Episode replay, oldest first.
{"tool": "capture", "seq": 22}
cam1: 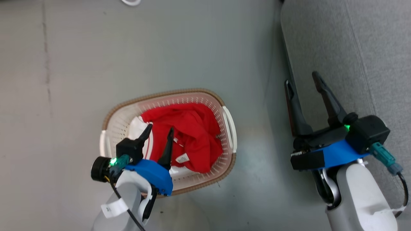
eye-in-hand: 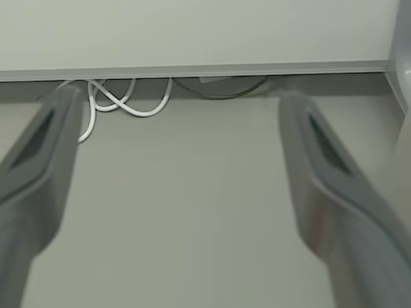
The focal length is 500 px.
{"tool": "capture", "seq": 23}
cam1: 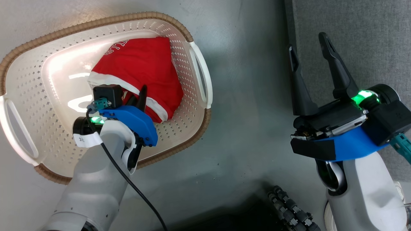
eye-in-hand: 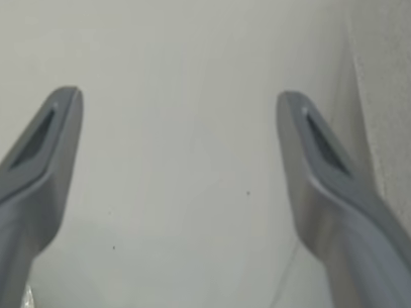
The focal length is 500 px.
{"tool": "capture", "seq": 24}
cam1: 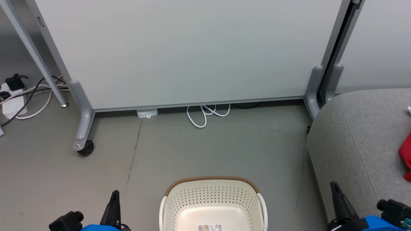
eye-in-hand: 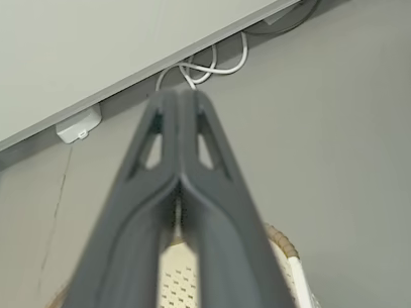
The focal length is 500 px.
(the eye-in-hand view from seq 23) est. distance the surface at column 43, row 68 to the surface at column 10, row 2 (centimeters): 11.7
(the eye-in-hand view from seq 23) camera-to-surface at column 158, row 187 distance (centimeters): 44.0
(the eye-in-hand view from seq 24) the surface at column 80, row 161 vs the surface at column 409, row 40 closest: surface at column 409, row 40
